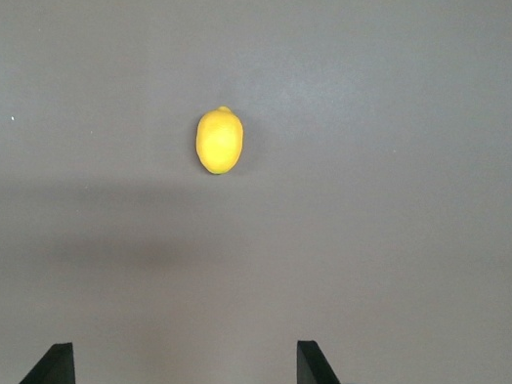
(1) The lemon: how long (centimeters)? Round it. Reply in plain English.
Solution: It's about 9 cm long.
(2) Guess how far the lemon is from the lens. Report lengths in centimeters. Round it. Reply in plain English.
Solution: It's roughly 49 cm from the lens.
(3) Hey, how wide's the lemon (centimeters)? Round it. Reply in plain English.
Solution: It's about 6 cm across.
